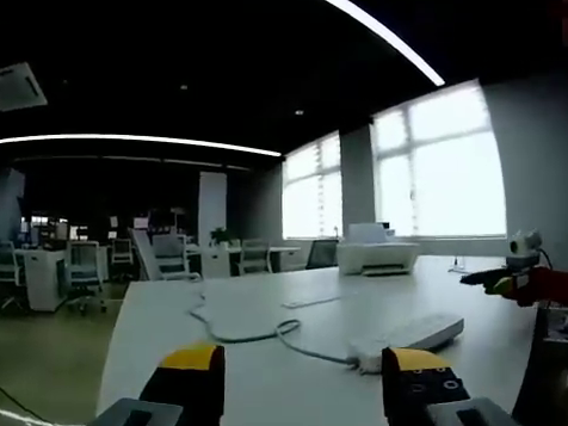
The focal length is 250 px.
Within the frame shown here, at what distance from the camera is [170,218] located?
212.15 inches

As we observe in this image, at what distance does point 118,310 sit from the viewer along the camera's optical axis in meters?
2.658

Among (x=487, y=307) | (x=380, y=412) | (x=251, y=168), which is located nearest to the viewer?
(x=380, y=412)

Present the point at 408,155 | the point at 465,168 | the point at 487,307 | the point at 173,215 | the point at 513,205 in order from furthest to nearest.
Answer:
the point at 173,215 → the point at 408,155 → the point at 465,168 → the point at 513,205 → the point at 487,307

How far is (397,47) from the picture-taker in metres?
1.660

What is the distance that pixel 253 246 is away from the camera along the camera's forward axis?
3.493m

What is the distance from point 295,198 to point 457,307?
439.1 cm

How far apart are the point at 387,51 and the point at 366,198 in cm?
196.3

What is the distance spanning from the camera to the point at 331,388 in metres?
0.250

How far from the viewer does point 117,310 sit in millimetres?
2661

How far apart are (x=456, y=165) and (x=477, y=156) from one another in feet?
0.941

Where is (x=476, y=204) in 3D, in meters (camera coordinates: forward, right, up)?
(2.049, 1.998, 0.132)

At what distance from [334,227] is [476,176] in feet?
7.574

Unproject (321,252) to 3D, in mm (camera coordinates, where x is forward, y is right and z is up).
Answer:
(3039, 464, -484)

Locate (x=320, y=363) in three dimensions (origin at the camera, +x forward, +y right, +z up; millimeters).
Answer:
(324, 52, -224)

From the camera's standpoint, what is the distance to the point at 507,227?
67.80 inches

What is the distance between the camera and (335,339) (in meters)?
0.415

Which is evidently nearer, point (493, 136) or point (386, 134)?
point (493, 136)

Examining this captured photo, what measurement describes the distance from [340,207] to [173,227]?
3.804m

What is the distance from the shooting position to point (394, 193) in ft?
9.802

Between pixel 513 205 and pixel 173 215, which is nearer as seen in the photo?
pixel 513 205

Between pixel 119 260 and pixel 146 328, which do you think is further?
pixel 119 260

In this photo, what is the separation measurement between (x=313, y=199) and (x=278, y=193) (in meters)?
1.148
